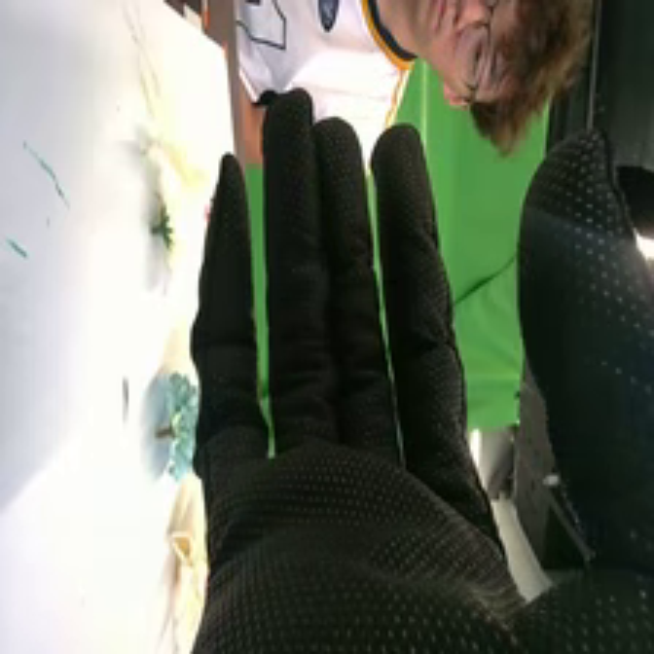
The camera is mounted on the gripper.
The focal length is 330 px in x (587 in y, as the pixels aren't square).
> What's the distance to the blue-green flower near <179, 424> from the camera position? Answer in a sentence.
The image puts the blue-green flower near <179, 424> at a depth of 22.4 cm.
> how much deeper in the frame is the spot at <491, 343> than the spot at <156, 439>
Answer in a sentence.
The extra depth of the spot at <491, 343> over the spot at <156, 439> is 116.3 cm.
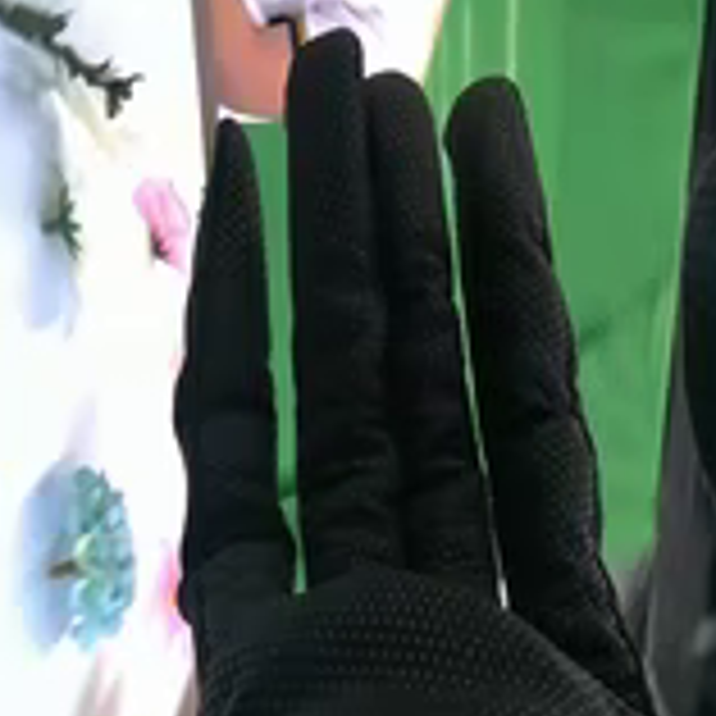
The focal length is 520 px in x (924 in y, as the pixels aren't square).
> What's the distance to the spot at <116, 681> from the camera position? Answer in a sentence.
The image puts the spot at <116, 681> at a depth of 26.5 cm.
